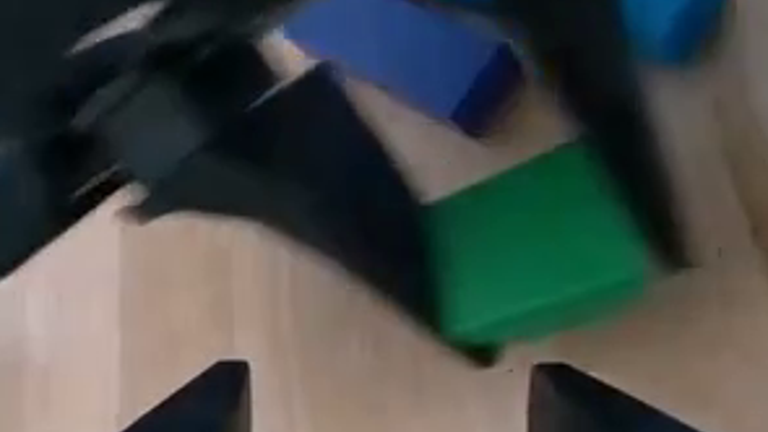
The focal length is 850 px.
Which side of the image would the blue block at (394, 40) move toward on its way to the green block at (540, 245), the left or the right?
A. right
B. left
A.
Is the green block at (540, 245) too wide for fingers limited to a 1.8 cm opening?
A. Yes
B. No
A.
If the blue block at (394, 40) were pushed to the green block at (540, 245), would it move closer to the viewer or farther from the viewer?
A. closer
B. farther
A.
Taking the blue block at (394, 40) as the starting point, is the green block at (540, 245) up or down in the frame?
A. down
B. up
A.
